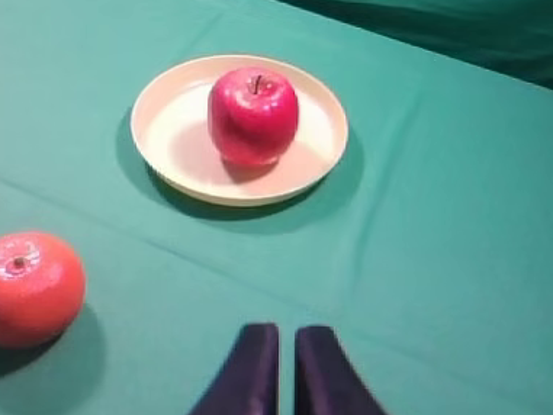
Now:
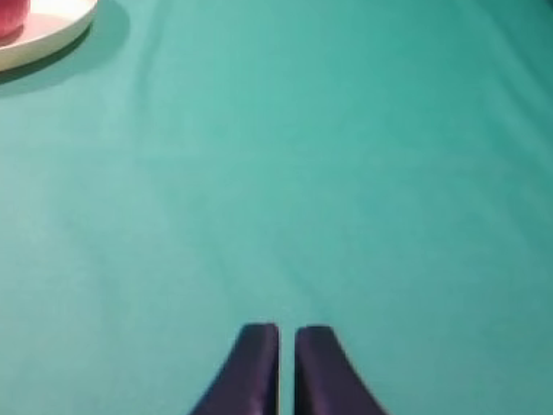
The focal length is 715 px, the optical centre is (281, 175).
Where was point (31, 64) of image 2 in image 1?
[280, 198]
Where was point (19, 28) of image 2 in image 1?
[278, 160]
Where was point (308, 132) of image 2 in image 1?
[484, 346]
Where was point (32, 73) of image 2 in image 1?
[279, 210]
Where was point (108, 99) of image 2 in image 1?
[331, 257]
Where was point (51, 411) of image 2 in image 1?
out of view
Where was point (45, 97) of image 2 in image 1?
[285, 242]
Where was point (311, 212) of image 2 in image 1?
out of view
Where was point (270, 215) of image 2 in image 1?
out of view
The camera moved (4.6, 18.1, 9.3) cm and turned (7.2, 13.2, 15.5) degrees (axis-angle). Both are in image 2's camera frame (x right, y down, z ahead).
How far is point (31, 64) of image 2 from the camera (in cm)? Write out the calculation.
Match in image 1: (280, 198)
Lens distortion: small
Without the rotation = (280, 198) rotated by (-7.2, -13.2, -15.5) degrees = (132, 312)
Disparity in y = 312 - 64 = 248 px
Pixels from centre = 312 - 175 = 137 px
Depth = (focal length · move down - pixels from centre · move ahead) / disparity = (715 · 18.1 - 137 · 9.3) / 248 = (12941.5 - 1274.1) / 248 = 11667.4 / 248 = 47.0 cm
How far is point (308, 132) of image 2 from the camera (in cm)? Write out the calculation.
Match in image 1: (484, 346)
Lens distortion: small
Without the rotation = (484, 346) rotated by (-7.2, -13.2, -15.5) degrees = (369, 395)
Disparity in y = 395 - 132 = 263 px
Pixels from centre = 395 - 175 = 220 px
Depth = (focal length · move down - pixels from centre · move ahead) / disparity = (715 · 18.1 - 220 · 9.3) / 263 = (12941.5 - 2046) / 263 = 10895.5 / 263 = 41.4 cm
